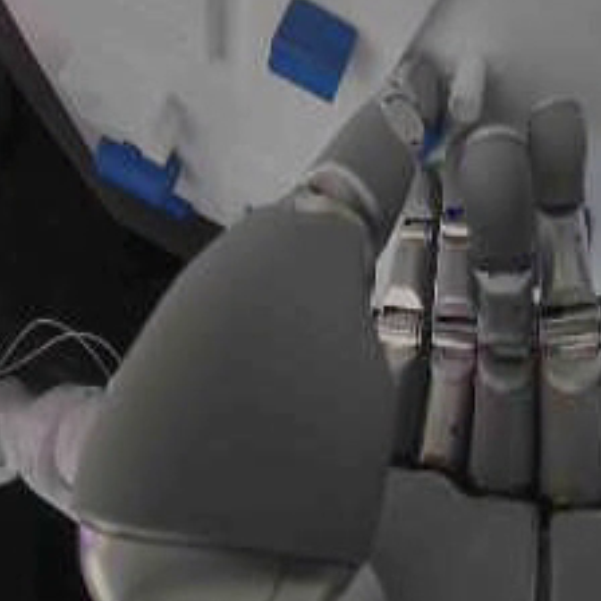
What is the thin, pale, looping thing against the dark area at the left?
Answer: It looks like a thin wire or cord.
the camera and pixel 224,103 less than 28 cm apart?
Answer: yes
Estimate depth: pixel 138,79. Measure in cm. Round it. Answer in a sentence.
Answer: The camera is 17 cm from pixel 138,79.
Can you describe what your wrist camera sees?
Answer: A grey robotic hand with jointed fingers fills most of the view, reaching over a pale work surface. Some blue objects lie on the surface toward the top and left. The area to the left beyond the surface is dark, with a thin pale wire or cord looping through it.
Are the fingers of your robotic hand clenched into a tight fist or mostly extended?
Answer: They are mostly extended rather than clenched into a tight fist.
